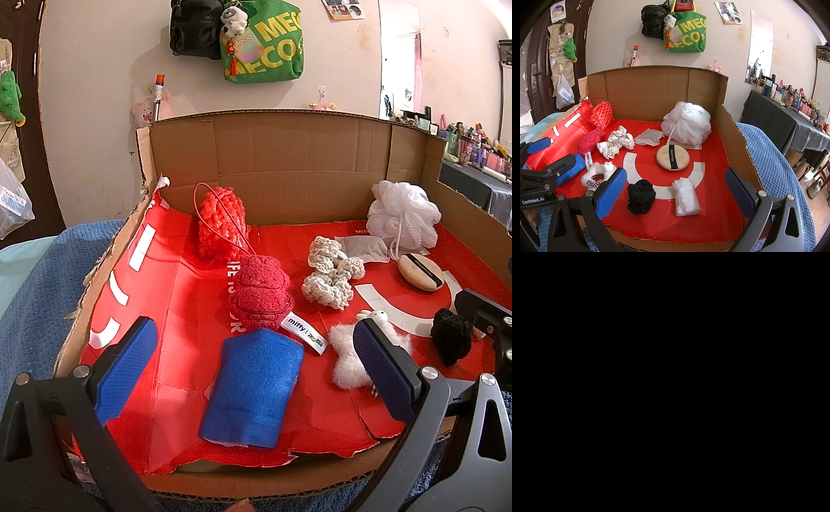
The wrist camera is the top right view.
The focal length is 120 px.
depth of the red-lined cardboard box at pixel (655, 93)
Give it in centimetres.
Roughly 25.2 cm

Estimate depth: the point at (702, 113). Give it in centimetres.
Roughly 21.4 cm

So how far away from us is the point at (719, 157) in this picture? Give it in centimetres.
Roughly 18.2 cm

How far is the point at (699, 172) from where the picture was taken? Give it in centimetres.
Roughly 17.4 cm

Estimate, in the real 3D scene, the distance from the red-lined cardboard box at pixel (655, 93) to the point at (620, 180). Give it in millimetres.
Roughly 209 mm

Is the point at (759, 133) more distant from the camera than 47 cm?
No

